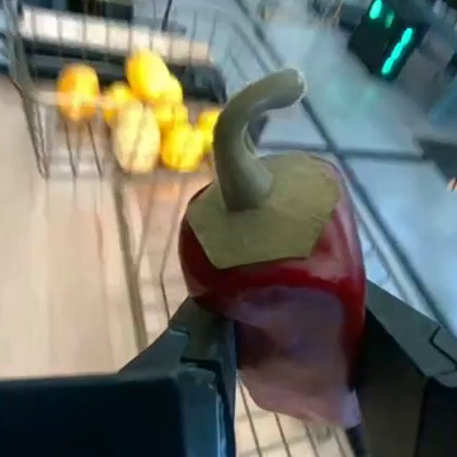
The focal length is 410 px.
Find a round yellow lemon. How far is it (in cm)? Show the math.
Location: (78, 80)
Edges: (78, 64), (78, 121)
Size in pixels = 121 - 64 = 57 px
Real size ≈ 7.1 cm
Depth = focal length × real size / size in pixels = 410 × 7.1 / 57 = 51.1 cm
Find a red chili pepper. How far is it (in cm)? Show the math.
Location: (269, 253)
Edges: (184, 273), (359, 240)
Size in pixels = √((359 - 184)² + (273 - 240)²) = 178 px
Real size ≈ 3.5 cm
Depth = focal length × real size / size in pixels = 410 × 3.5 / 178 = 8.1 cm
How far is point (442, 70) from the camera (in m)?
3.83
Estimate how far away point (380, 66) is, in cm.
366.1
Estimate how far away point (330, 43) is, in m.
3.52
